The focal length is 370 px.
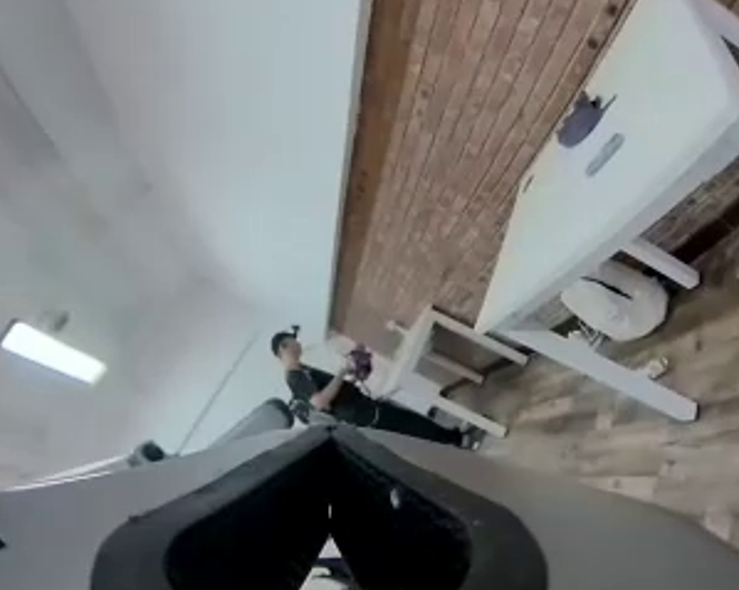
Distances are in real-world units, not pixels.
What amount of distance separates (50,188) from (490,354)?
3.157 metres

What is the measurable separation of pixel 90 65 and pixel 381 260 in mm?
2102

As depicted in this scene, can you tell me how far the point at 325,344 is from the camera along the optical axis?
3850 mm

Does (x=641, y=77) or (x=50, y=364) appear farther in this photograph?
(x=50, y=364)

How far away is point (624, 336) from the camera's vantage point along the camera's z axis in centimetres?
132.2

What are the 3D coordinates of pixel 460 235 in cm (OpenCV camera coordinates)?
(42.8, -27.0, 170.7)

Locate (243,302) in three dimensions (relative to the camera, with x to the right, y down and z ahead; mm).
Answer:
(-1365, 98, 3918)

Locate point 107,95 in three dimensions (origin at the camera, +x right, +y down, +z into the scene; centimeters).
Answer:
(-157.7, -118.9, 172.7)

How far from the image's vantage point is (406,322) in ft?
9.213

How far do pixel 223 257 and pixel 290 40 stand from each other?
2.440 meters

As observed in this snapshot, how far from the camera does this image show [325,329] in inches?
137.63

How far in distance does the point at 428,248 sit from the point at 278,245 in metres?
1.048

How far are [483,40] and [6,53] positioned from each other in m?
2.120

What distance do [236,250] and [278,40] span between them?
203.7 centimetres

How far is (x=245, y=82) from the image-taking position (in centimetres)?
126.1

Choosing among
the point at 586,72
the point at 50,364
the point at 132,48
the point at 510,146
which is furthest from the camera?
the point at 50,364

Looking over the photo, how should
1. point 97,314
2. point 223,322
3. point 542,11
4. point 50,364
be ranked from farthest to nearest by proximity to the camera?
1. point 223,322
2. point 97,314
3. point 50,364
4. point 542,11

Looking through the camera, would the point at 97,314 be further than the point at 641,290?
Yes

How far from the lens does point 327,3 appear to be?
0.866 meters

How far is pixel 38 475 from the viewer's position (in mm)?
2791

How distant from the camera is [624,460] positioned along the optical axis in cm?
113.0

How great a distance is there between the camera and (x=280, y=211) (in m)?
2.000

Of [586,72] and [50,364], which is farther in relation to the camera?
[50,364]
